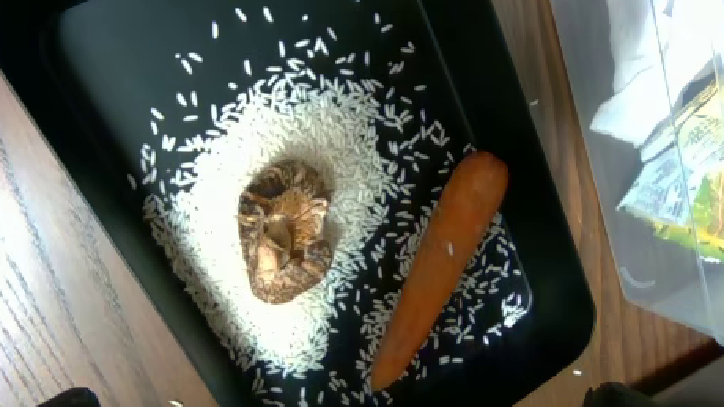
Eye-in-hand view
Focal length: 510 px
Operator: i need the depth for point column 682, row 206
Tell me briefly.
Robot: Estimated at 265 mm.
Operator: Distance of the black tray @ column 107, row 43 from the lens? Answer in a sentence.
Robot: The camera is 214 mm from the black tray @ column 107, row 43.
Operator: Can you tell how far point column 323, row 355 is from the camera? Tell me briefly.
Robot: Depth: 264 mm.
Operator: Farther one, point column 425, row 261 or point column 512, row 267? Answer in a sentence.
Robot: That would be point column 512, row 267.
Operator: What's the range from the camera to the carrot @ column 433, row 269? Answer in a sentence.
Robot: Its depth is about 256 mm.
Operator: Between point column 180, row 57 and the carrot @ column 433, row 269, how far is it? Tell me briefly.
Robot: approx 154 mm
